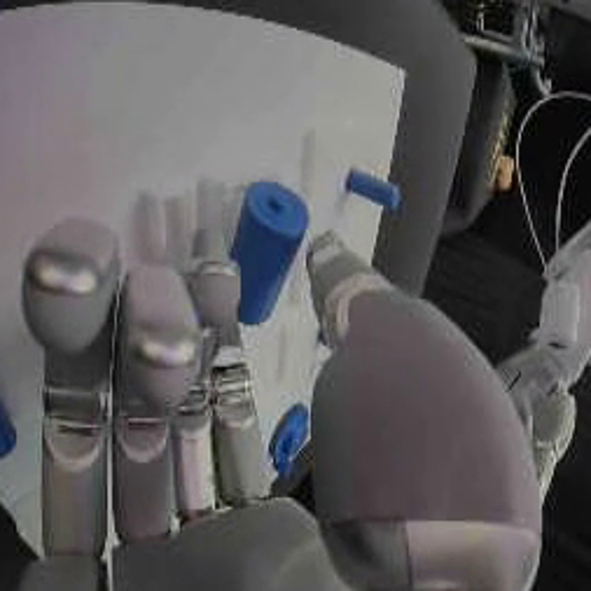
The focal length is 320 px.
Prompt: Please report the distance between the lens and the spot at pixel (293, 297). Answer in mm. No need to be exact. Number only.
Response: 243

Prompt: Can you tell how much farther the camera is from the spot at pixel (272, 276) than from the spot at pixel (31, 155)? Answer in mm. No need to be exact. Number only.
Response: 72

Prompt: Report the depth difference of the spot at pixel (293, 314) with respect to the spot at pixel (218, 10). Answer in mm. No need to be exact. Number only.
Response: 133

Prompt: What's the camera's distance to the spot at pixel (416, 31)? Answer in mm. No need to be exact. Number only.
Response: 268

Prompt: Depth reading at the spot at pixel (388, 57)? Answer in mm. No need to be exact. Number only.
Response: 244

